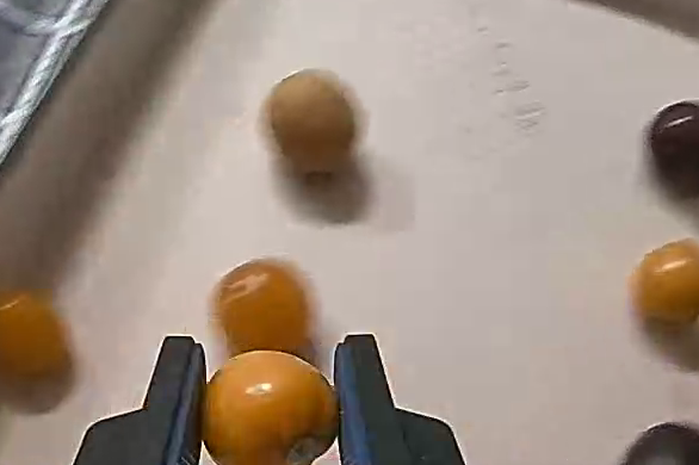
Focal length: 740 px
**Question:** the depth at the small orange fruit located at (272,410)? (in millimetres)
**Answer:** 108 mm

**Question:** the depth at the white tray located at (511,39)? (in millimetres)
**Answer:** 235 mm

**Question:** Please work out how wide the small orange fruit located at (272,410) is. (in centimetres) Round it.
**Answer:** 2 cm

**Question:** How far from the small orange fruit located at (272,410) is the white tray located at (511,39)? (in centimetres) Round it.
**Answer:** 17 cm

